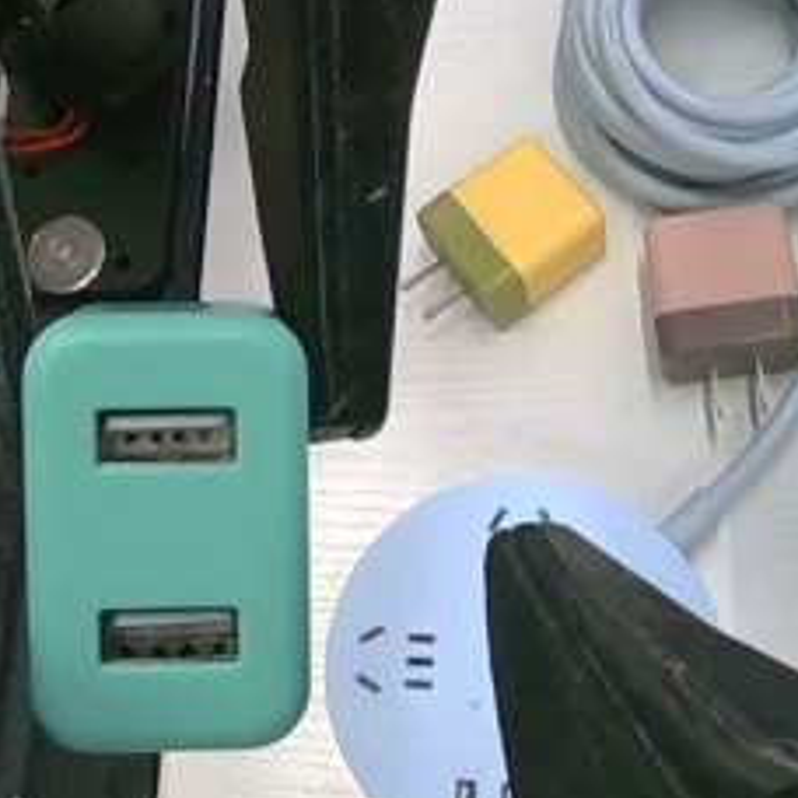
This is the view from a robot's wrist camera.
> Would the camera flash's light be weaker by the time it reached the yellow plug at x=516, y=232 than at the teal USB plug at x=166, y=411? Format: JSON
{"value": "yes"}
> Which direction should the teal USB plug at x=166, y=411 be pushed, toward the camera or away from the camera, so it ends up the same distance from the lens as the yellow plug at x=516, y=232? Format: JSON
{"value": "away from the camera"}
> Drawing a vertical line through the yellow plug at x=516, y=232, how many of the teal USB plug at x=166, y=411 and the yellow plug at x=516, y=232 lie strictly to its left in the picture: one or none? Format: JSON
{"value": "one"}
> If y counts upward from the bottom of the image, does max(y of the teal USB plug at x=166, y=411, y of the yellow plug at x=516, y=232) equal the y of the teal USB plug at x=166, y=411? Format: JSON
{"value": "no"}
> Horizontally in the camera view, the space between the yellow plug at x=516, y=232 and the teal USB plug at x=166, y=411 lies on which side of the teal USB plug at x=166, y=411, left or right? Format: JSON
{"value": "right"}
